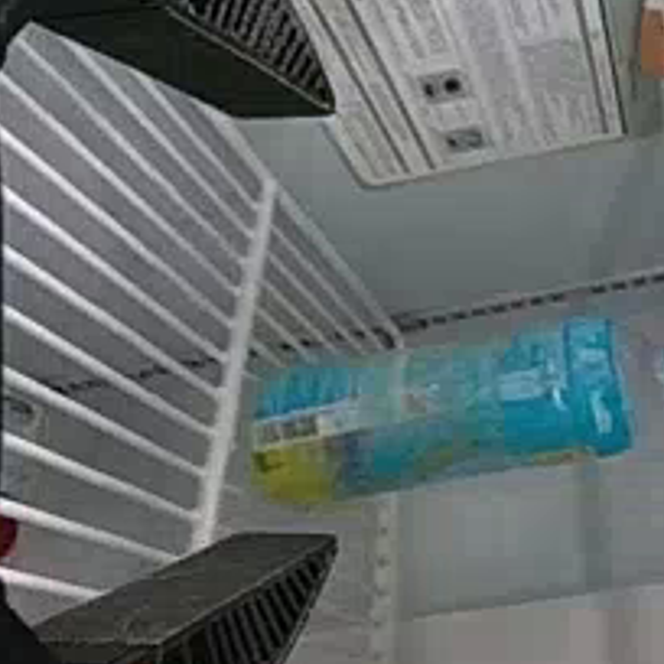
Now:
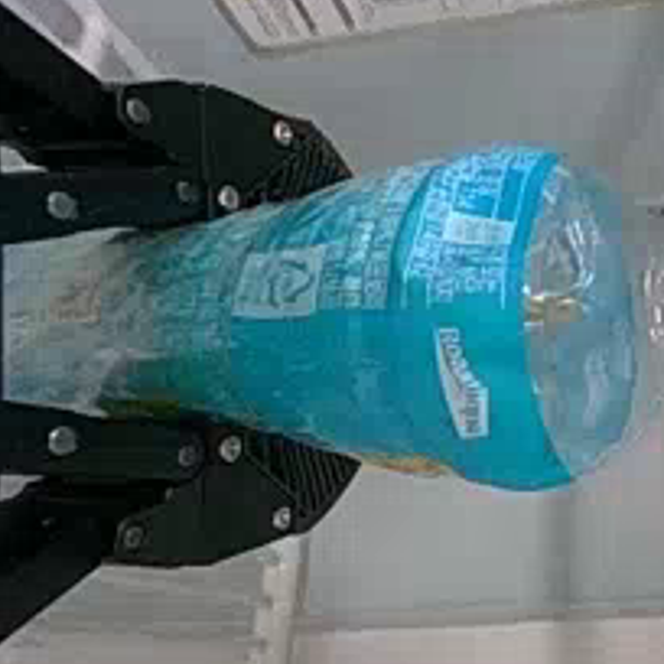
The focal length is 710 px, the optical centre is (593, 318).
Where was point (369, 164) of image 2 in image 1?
[437, 258]
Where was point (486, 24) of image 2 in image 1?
[526, 161]
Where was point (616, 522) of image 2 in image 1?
[638, 516]
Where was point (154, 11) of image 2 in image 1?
[301, 168]
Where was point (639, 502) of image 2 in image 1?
[654, 500]
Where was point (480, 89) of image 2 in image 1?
[520, 202]
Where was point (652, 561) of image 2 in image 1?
out of view
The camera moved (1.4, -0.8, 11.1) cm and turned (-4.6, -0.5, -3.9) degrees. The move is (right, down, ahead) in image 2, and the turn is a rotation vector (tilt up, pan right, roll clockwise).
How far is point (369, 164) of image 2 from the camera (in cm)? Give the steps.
Match in image 1: (437, 258)
Lens distortion: small
Without the rotation = (437, 258) rotated by (4.6, 0.5, 3.9) degrees = (448, 190)
Disparity in x = 448 - 369 = 79 px
Pixels from centre = 448 - 593 = -145 px
Depth = (focal length * move right - pixels from centre * move ahead) / disparity = (710 * 1.4 - (-145) * 11.1) / 79 = (994 - (-1609.5)) / 79 = 2603.5 / 79 = 33.0 cm
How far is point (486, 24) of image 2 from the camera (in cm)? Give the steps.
Match in image 1: (526, 161)
Lens distortion: small
Without the rotation = (526, 161) rotated by (4.6, 0.5, 3.9) degrees = (544, 96)
Disparity in y = 96 - 24 = 72 px
Pixels from centre = 96 - 318 = -222 px
Depth = (focal length * move down - pixels from centre * move ahead) / disparity = (710 * (-0.8) - (-222) * 11.1) / 72 = (-568 - (-2464.2)) / 72 = 1896.2 / 72 = 26.3 cm
